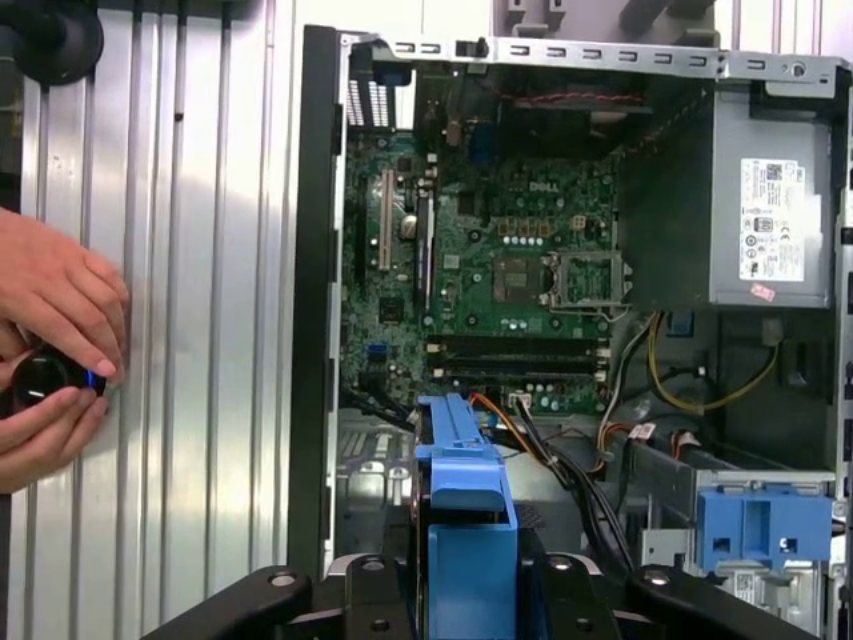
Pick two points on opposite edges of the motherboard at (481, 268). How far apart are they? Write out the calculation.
Actual size ≈ 20.1 cm
Edge pixels: (474, 390), (488, 163)
Size in pixels = sqrt((488 - 474)^2 + (390 - 163)^2) = 227 px
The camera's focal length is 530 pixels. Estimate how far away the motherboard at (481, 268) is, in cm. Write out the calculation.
Distance from the camera = focal length * actual size / size in pixels = 530 * 20.1 / 227 = 46.9 cm
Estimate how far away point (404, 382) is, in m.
0.466
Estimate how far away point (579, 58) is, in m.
0.316
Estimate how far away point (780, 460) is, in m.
0.386
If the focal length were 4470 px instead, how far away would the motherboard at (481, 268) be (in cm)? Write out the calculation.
Distance from the camera = focal length * actual size / size in pixels = 4470 * 20.1 / 227 = 395.8 cm
